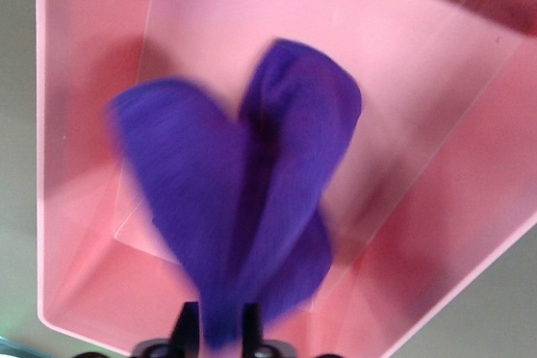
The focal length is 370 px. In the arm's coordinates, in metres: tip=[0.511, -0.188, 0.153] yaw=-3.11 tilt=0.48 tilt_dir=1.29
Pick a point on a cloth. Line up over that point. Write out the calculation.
Cloth: at (236, 189)
Spot straight below the gripper: (223, 325)
Error right in the image ≈ -0.001 m
Error up in the image ≈ 0.043 m
Image right, in the arm's axes = (cos(yaw), sin(yaw)) = (cos(-3.11), sin(-3.11)) = (-1.000, -0.032)
Image up, in the arm's axes = (-sin(yaw), cos(yaw)) = (0.032, -1.000)
Move = error right · image right + error up · image up = -0.001 · (-1.000, -0.032) + 0.043 · (0.032, -1.000) = (0.002, -0.043) m
New position = tip + move = (0.511, -0.188) + (0.002, -0.043) = (0.513, -0.231) m
Distance to move = √(0.002² + (-0.043)²) = 0.043 m
Lined up to begin with (within 0.02 m)? 0.043 ≥ 0.02, so no
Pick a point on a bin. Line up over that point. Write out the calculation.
Bin: at (91, 35)
Spot straight below the gripper: (223, 325)
Error right in the image ≈ -0.087 m
Error up in the image ≈ 0.102 m
Image right, in the arm's axes = (cos(yaw), sin(yaw)) = (cos(-3.11), sin(-3.11)) = (-1.000, -0.032)
Image up, in the arm's axes = (-sin(yaw), cos(yaw)) = (0.032, -1.000)
Move = error right · image right + error up · image up = -0.087 · (-1.000, -0.032) + 0.102 · (0.032, -1.000) = (0.090, -0.099) m
New position = tip + move = (0.511, -0.188) + (0.090, -0.099) = (0.601, -0.287) m
Distance to move = √(0.090² + (-0.099)²) = 0.134 m
Lined up to begin with (within 0.02 m)? 0.134 ≥ 0.02, so no
